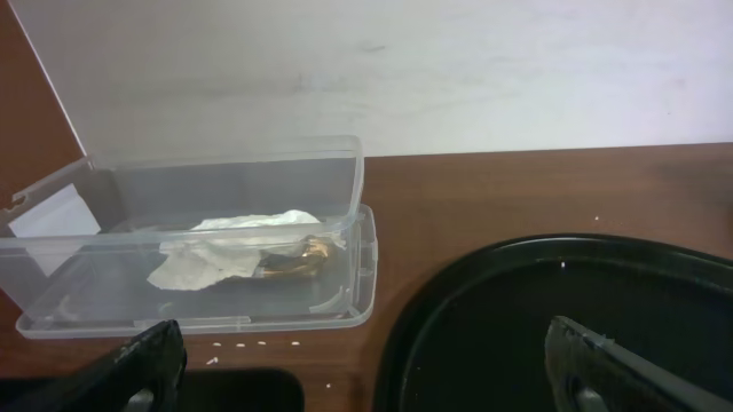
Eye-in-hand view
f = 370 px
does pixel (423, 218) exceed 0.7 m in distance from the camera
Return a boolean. false
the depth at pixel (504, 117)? ~59 cm
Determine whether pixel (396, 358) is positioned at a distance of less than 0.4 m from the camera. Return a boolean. true
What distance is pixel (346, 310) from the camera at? ~33 cm
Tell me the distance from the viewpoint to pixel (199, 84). ~59 cm
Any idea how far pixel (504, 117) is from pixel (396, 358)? ~45 cm
